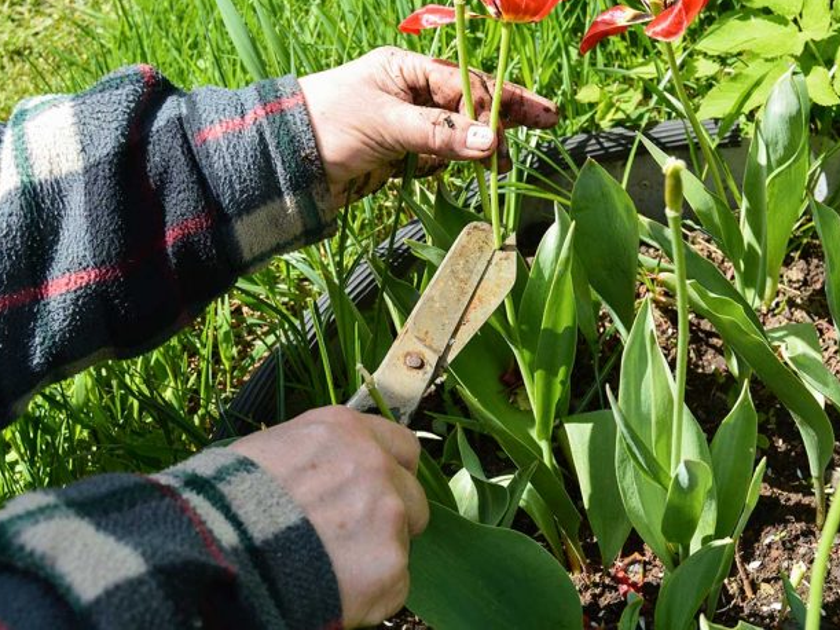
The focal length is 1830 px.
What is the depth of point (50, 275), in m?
1.126
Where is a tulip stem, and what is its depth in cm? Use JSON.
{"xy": [466, 70], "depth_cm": 111.2}
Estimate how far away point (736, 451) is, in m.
1.125
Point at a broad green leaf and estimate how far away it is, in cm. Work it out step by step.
Position in the image: (554, 347)
Opposite edges: (543, 440), (573, 223)
Size in pixels = √((573 - 543)² + (440 - 223)²) = 219 px
Real size ≈ 14.3 cm
Depth = focal length · real size / size in pixels = 1830 · 14.3 / 219 = 119.5 cm
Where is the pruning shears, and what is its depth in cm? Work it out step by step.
Position in the image: (441, 321)
Opposite edges: (367, 410), (507, 240)
Size in pixels = √((507 - 367)² + (410 - 240)²) = 220 px
Real size ≈ 13.4 cm
Depth = focal length · real size / size in pixels = 1830 · 13.4 / 220 = 111.5 cm
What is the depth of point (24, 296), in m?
1.122
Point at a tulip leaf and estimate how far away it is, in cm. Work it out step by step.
Position in the image: (769, 372)
Opposite edges: (696, 281), (832, 455)
Size in pixels = √((832 - 696)² + (455 - 281)²) = 221 px
Real size ≈ 14.0 cm
Depth = focal length · real size / size in pixels = 1830 · 14.0 / 221 = 115.9 cm
